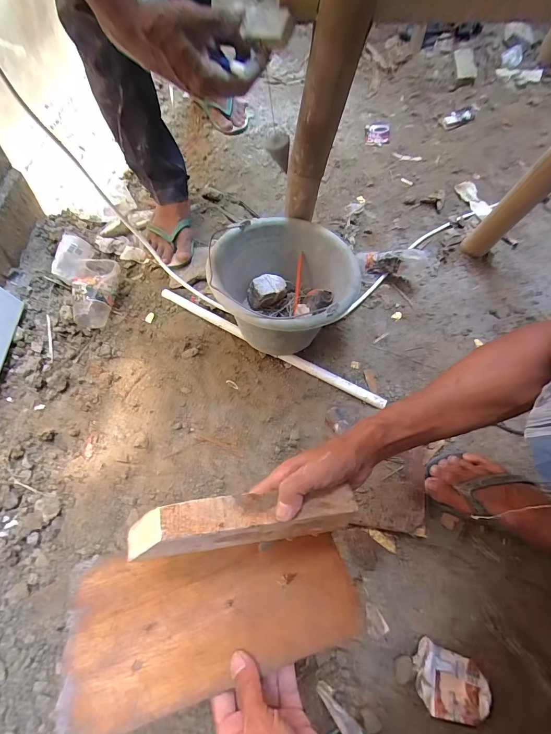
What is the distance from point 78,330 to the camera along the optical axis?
717 mm

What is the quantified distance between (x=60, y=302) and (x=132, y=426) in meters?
0.34

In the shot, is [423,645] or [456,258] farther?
[456,258]

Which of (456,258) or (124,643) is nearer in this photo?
(124,643)

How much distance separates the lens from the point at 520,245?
803 millimetres

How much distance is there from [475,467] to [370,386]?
217 millimetres

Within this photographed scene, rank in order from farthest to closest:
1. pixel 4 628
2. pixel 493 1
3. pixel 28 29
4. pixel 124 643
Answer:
pixel 28 29 > pixel 4 628 > pixel 493 1 > pixel 124 643

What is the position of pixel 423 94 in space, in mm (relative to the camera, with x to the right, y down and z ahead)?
(485, -896, 1110)

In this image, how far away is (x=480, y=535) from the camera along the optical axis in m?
0.53

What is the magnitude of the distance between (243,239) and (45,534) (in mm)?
586

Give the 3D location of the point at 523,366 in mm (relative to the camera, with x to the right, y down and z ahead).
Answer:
(268, 0, 366)

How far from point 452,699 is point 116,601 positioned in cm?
43.8

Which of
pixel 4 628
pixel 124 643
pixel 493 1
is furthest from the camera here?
pixel 4 628

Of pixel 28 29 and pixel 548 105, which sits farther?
pixel 548 105

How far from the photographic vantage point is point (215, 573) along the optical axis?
15.31 inches

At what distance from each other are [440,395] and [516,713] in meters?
0.43

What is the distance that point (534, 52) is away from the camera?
1.17 metres

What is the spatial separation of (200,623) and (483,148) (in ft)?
4.20

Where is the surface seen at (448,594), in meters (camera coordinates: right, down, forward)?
(0.254, 0.334, 0.497)

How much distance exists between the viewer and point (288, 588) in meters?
0.39

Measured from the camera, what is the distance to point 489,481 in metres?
0.52

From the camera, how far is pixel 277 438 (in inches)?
24.14

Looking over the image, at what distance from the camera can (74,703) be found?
0.997 feet
